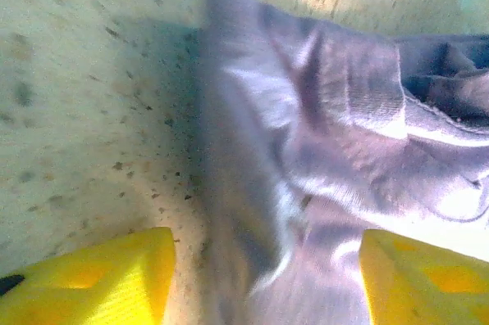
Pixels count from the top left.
**How far the fingers are from the fabric at (340,132), in cm?**
6.3 centimeters

